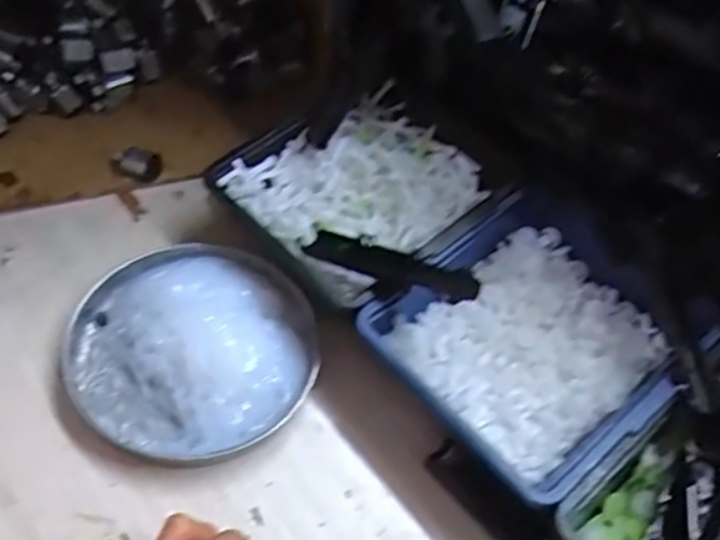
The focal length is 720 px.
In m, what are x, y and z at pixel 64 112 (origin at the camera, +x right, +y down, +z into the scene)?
(-0.224, -0.119, 0.541)

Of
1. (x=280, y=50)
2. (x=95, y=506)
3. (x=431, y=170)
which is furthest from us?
(x=280, y=50)

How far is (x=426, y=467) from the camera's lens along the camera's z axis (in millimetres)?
407

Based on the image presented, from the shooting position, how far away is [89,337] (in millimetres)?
441

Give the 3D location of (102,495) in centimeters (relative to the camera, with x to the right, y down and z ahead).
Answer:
(-13.9, 12.2, 38.6)

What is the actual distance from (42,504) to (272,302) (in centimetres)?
17.2

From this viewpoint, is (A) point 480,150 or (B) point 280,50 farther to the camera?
(B) point 280,50

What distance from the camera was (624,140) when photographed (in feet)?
1.445

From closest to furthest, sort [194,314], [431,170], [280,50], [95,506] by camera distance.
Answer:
[95,506] → [194,314] → [431,170] → [280,50]

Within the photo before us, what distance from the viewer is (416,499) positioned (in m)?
0.403

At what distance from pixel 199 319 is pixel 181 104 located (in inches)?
8.45

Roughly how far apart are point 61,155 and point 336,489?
31.5cm

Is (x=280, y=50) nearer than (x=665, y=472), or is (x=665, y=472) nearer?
(x=665, y=472)

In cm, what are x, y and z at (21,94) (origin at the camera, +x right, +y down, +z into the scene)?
(-25.1, -13.0, 52.9)

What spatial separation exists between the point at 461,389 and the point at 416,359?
0.030 meters

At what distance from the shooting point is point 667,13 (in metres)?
0.411

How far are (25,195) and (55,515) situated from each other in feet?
0.763

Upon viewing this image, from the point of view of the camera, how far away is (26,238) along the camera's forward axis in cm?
48.2

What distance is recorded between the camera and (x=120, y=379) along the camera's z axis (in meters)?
0.431

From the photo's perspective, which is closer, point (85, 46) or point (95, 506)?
point (95, 506)

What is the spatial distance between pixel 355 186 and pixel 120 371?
19.2 cm

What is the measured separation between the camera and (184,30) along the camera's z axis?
55.1cm

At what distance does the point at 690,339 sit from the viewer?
40.4 centimetres
